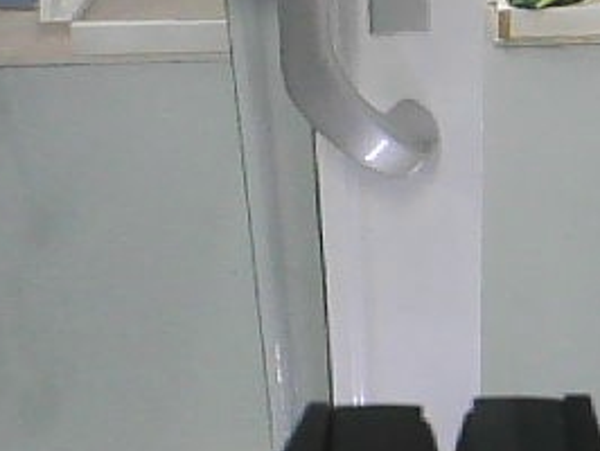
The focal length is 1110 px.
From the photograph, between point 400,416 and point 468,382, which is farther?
point 468,382

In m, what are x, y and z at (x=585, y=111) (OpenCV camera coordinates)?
(0.636, -0.252, 2.411)

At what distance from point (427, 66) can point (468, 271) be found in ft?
0.36

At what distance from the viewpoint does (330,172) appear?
0.52 metres

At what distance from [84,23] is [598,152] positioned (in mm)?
1847

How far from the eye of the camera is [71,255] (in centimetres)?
59.8

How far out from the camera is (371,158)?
460mm

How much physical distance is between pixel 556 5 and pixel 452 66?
2.42 metres

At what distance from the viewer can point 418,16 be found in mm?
473

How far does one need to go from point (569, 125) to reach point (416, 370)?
74.11 inches

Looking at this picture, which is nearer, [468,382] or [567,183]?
[468,382]

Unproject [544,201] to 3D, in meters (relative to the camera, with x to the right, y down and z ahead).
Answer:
(0.463, -0.042, 2.056)

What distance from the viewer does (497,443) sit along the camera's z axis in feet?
0.33

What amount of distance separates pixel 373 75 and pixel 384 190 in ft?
0.19

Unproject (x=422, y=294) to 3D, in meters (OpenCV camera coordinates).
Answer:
(0.061, 0.035, 0.547)

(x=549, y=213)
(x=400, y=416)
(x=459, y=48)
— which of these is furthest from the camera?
(x=549, y=213)

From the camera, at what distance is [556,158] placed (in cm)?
221.5

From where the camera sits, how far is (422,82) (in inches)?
19.29

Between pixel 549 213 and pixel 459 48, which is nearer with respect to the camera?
pixel 459 48

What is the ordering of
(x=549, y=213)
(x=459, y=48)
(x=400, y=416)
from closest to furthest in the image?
(x=400, y=416) < (x=459, y=48) < (x=549, y=213)

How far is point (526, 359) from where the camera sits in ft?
5.37

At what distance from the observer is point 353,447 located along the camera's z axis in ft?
0.34

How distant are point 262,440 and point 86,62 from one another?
0.24m
